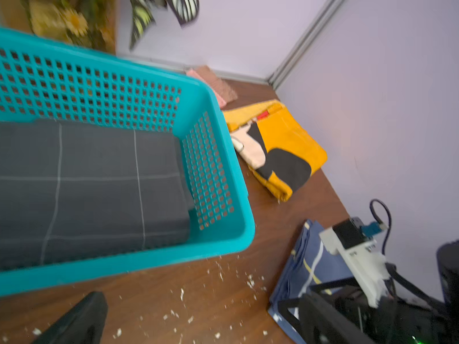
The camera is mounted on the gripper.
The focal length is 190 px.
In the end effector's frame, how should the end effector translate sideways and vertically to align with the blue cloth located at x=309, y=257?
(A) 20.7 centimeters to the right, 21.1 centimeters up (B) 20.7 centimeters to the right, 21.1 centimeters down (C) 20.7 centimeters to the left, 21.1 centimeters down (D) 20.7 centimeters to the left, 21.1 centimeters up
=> B
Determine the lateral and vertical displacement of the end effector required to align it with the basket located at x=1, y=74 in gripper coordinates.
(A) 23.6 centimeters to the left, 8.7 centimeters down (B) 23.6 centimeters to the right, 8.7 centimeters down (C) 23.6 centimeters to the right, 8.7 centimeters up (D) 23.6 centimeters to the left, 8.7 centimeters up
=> D
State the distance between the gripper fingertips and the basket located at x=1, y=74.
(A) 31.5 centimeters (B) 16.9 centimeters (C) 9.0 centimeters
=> A
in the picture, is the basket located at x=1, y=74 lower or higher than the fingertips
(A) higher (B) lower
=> A
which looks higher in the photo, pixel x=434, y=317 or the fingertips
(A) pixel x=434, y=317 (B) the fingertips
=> B
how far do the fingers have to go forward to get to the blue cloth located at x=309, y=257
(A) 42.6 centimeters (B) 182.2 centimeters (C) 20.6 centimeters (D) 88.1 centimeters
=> C
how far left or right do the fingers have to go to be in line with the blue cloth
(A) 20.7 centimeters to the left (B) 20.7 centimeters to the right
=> B
